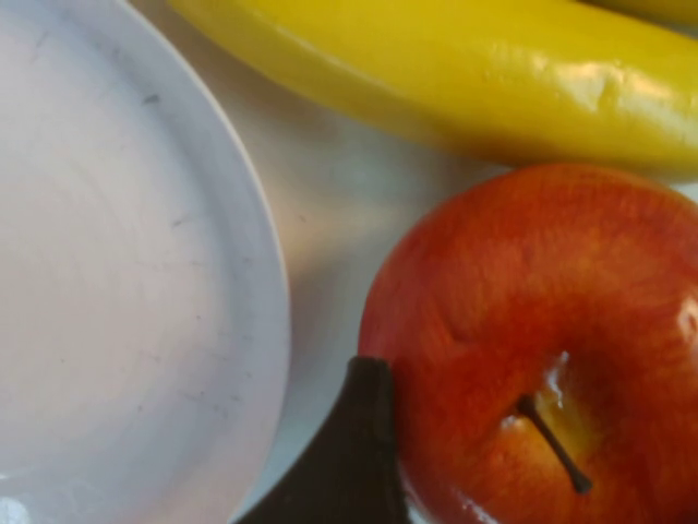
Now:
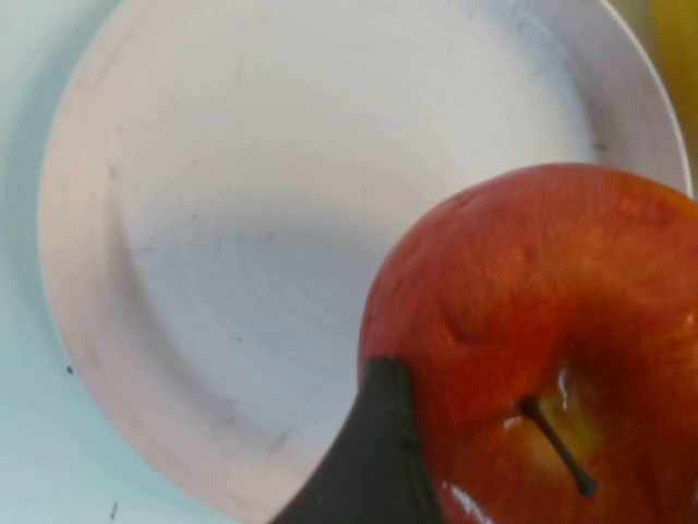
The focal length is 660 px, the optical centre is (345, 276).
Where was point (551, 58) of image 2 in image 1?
[52, 19]
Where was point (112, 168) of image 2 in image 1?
out of view
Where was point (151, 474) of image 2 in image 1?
out of view
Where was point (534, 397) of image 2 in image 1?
moved
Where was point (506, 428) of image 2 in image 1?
moved
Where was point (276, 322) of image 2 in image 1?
out of view
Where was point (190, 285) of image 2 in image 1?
out of view
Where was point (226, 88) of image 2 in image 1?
out of view
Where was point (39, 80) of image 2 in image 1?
out of view
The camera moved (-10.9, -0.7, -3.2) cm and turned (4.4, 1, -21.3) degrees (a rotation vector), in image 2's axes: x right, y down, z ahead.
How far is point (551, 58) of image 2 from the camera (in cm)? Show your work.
Match in image 1: (52, 19)
Lens distortion: small
Corrected for the turn = (52, 19) rotated by (-4.4, -1, 21.3) degrees = (150, -14)
Disparity in x = 150 - 551 = -401 px
Pixels from centre = 150 - 345 = -195 px
Depth = (focal length * move right - pixels from centre * move ahead) / disparity = (660 * (-10.9) - (-195) * (-3.2)) / (-401) = (-7194 - 624) / (-401) = -7818 / (-401) = 19.5 cm
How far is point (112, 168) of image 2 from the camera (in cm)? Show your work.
Match in image 1: out of view, so can't triangulate
Estimated depth ≈ 21.1 cm
